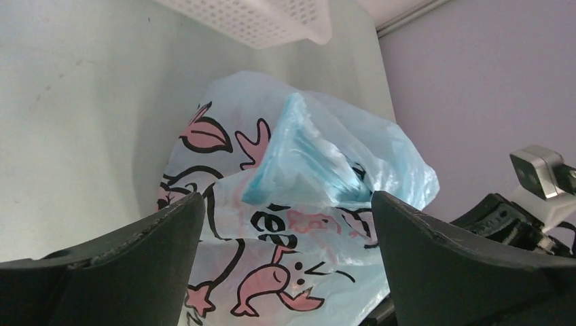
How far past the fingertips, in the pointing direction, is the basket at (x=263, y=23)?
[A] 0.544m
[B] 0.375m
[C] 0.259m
[C]
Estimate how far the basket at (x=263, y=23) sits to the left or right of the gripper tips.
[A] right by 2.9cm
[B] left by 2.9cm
[B]
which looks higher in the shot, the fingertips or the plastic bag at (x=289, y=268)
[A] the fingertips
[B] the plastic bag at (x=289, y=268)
[A]
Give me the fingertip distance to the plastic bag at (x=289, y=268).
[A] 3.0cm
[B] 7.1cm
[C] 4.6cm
[B]
